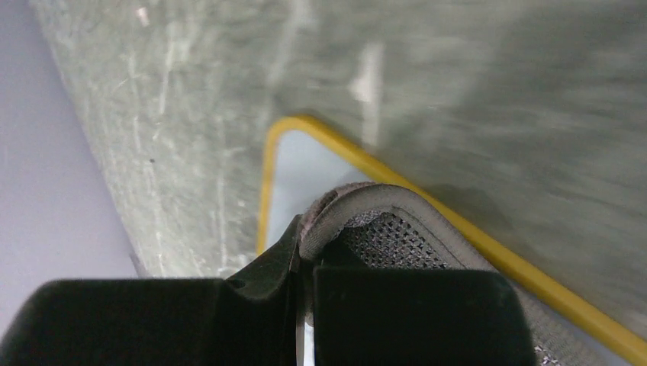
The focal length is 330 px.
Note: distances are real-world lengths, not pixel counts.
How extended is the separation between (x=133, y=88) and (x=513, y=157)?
28.9cm

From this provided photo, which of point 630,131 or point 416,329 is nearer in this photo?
point 416,329

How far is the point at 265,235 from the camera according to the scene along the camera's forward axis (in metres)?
0.215

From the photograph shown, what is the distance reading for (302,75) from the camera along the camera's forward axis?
0.445 feet

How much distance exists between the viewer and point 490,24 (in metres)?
0.084

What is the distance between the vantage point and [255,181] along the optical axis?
197 millimetres

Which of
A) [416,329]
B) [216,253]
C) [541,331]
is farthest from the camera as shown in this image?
[216,253]

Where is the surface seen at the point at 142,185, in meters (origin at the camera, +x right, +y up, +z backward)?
(-0.215, -0.005, -0.378)

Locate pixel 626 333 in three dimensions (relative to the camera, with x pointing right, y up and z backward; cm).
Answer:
(8.1, -4.2, -9.0)

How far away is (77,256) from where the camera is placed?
21.66 inches

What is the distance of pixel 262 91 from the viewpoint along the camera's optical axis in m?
0.158

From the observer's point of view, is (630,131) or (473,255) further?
(473,255)

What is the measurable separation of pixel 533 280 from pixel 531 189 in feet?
0.097

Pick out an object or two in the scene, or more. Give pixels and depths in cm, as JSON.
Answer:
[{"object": "grey cloth", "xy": [382, 224], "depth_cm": 10.3}]

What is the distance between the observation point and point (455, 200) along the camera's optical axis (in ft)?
0.363

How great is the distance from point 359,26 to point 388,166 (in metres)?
0.050

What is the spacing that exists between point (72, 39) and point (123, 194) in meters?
0.216

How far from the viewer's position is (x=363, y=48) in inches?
4.39
